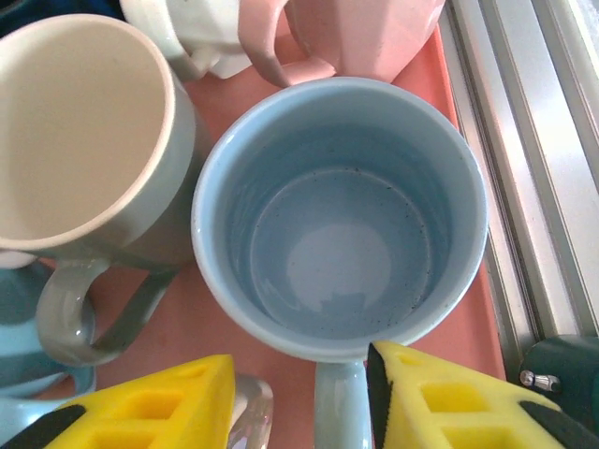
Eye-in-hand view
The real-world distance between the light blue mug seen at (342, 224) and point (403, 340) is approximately 8.0 centimetres.
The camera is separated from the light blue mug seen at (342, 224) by 17.3 centimetres.
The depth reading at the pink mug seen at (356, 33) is 16.5 centimetres.
